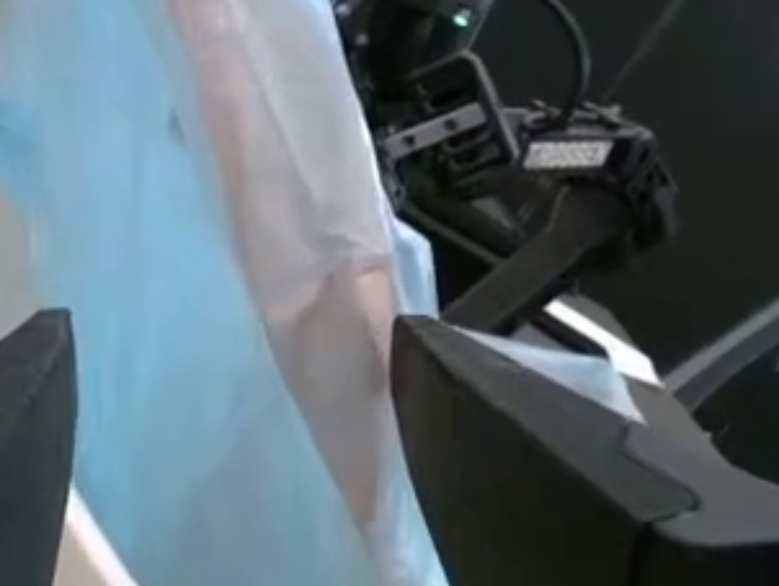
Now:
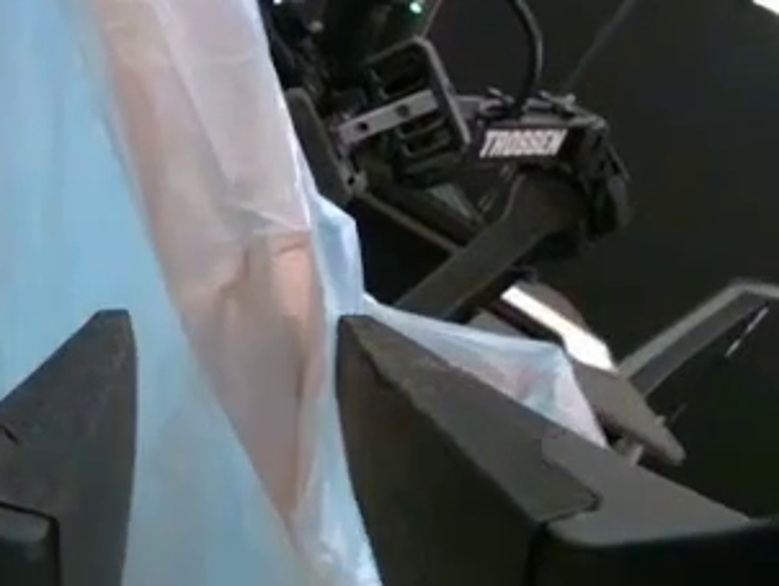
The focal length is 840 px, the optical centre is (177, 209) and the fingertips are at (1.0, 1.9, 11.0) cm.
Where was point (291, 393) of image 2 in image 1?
[363, 410]
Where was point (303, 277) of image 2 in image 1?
[382, 297]
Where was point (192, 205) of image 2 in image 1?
[279, 230]
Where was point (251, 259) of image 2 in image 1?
[335, 281]
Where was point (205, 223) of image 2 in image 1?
[292, 247]
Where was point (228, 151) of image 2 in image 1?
[315, 177]
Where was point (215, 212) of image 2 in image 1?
[302, 237]
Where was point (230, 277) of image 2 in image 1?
[314, 298]
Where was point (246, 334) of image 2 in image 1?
[328, 353]
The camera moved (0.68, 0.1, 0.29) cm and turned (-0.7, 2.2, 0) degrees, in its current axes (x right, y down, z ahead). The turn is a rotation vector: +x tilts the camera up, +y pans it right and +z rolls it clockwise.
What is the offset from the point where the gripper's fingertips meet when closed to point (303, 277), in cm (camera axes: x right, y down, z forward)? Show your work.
Same point in image 1: (382, 297)
Lens distortion: small
Corrected for the turn = (382, 297) rotated by (0.7, -2.2, 0) degrees = (348, 286)
Shift in x = 348 - 303 = 45 px
Pixels from centre = 348 - 177 = 171 px
Depth = (focal length × move right - pixels from centre × move ahead) / shift = (840 × 0.68 - 171 × 0.29) / 45 = (571.2 - 49.59) / 45 = 521.61 / 45 = 11.6 cm
Right of the camera = (x - centre x) × depth / focal length = (303 - 177) × 11.6 / 840 = 1.7 cm
Down from the camera = (y - centre y) × depth / focal length = (277 - 209) × 11.6 / 840 = 0.9 cm
Offset = (right, down, depth) - fingertips = (1.7, 0.9, 11.6) - (1.0, 1.9, 11.0) = (0.7, -1.0, 0.6) cm
Between the fingers? maybe
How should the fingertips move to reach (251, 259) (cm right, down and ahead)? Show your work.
Same point in image 1: (335, 281)
Lens distortion: small
Corrected for the turn = (335, 281) rotated by (0.7, -2.2, 0) degrees = (302, 270)
Shift in x = 302 - 251 = 51 px
Pixels from centre = 302 - 177 = 125 px
Depth = (focal length × move right - pixels from centre × move ahead) / shift = (840 × 0.68 - 125 × 0.29) / 51 = (571.2 - 36.25) / 51 = 534.95 / 51 = 10.5 cm
Right of the camera = (x - centre x) × depth / focal length = (251 - 177) × 10.5 / 840 = 0.9 cm
Down from the camera = (y - centre y) × depth / focal length = (259 - 209) × 10.5 / 840 = 0.6 cm
Offset = (right, down, depth) - fingertips = (0.9, 0.6, 10.5) - (1.0, 1.9, 11.0) = (-0.1, -1.3, -0.5) cm
Between the fingers? maybe
